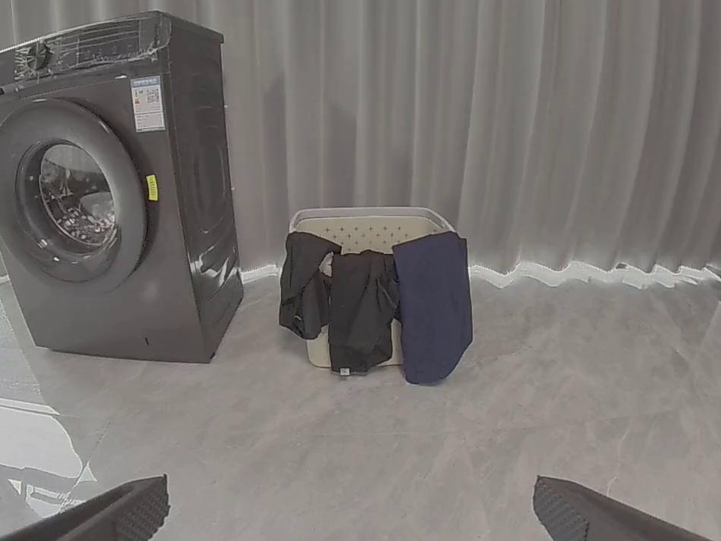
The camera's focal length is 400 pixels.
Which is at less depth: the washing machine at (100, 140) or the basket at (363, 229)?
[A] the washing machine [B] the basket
A
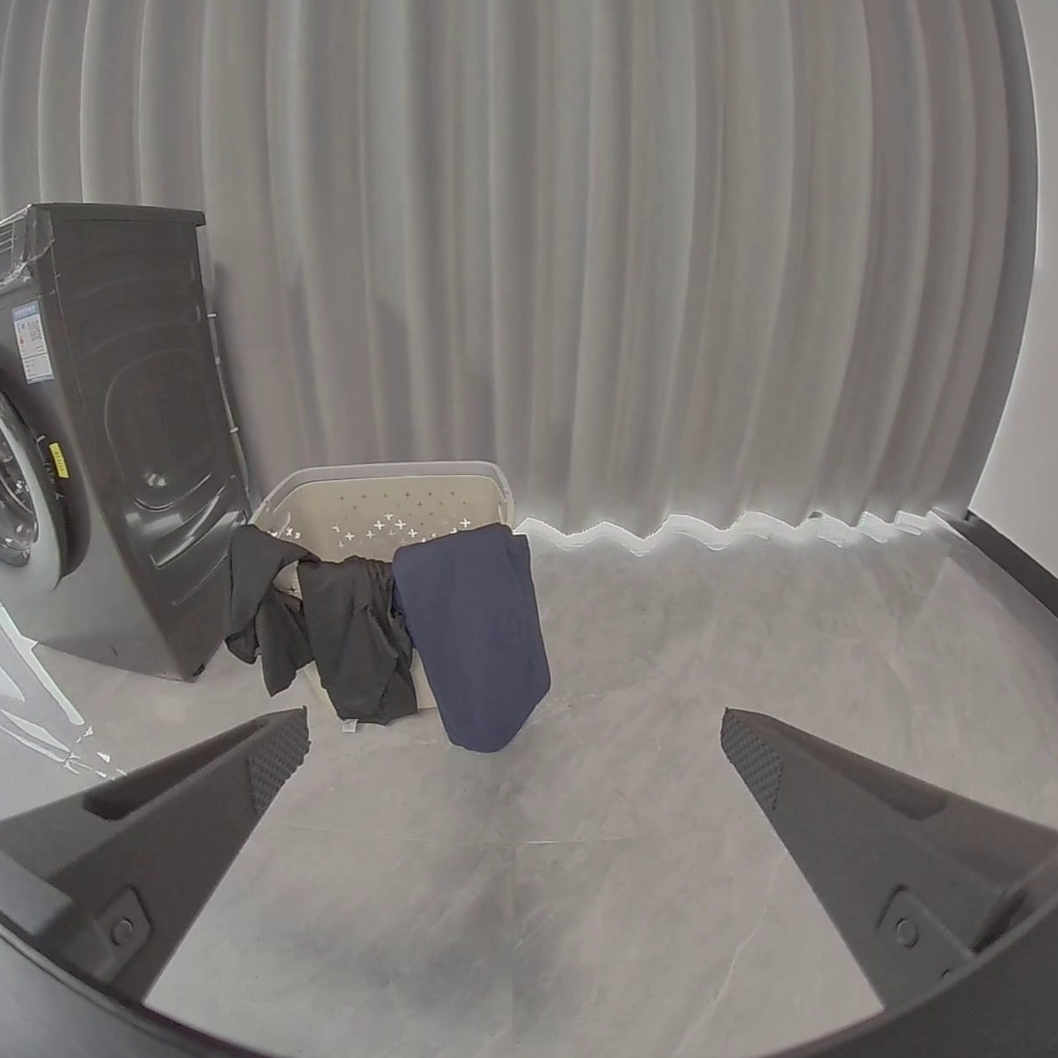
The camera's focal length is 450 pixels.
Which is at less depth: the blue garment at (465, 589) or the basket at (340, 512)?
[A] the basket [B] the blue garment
B
